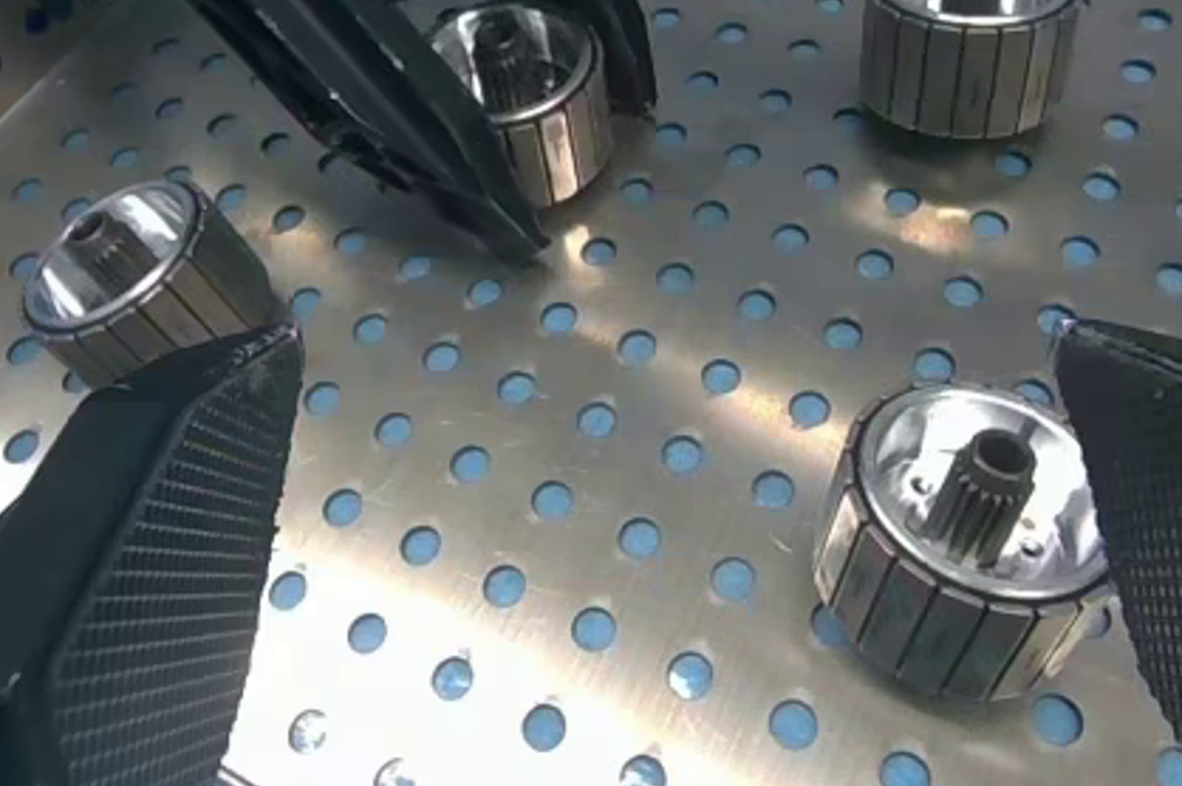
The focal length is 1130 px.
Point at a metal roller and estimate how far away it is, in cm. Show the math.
Position in the image: (957, 538)
Edges: (919, 388), (990, 700)
Size in the image = √((990 − 919)² + (700 − 388)²) = 320 px
True size ≈ 4.2 cm
Depth = focal length × true size ÷ size in the image = 1130 × 4.2 ÷ 320 = 14.8 cm
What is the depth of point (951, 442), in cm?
15.2
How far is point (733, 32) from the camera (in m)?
0.25
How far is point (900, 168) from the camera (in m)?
0.22
